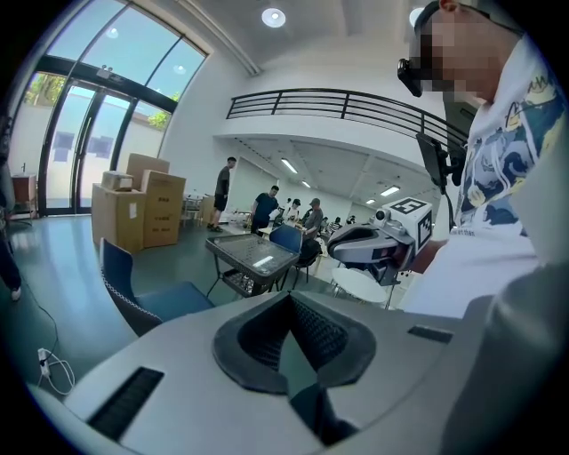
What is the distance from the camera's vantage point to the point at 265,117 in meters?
2.49

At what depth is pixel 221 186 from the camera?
9.491ft

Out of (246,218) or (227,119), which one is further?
(246,218)

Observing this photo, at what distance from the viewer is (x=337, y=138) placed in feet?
6.76

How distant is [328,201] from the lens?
16.378 feet

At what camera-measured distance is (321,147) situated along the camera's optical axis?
297.7 cm

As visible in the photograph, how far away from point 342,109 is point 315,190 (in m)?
3.16

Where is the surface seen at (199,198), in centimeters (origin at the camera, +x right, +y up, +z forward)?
(-223.2, 75.5, 307.5)

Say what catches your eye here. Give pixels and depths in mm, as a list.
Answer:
- chair (180, 304): 616 mm
- table (253, 253): 1063 mm

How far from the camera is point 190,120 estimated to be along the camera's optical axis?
2.34 m

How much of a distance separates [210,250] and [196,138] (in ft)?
11.39

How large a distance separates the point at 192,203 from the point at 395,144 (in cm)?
450.3

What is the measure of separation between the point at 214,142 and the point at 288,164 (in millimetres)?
2355

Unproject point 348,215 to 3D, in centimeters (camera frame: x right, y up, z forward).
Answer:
(229.4, 46.3, 474.1)

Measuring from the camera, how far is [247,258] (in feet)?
3.13

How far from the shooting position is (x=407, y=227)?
0.18 metres

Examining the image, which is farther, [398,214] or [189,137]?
[189,137]
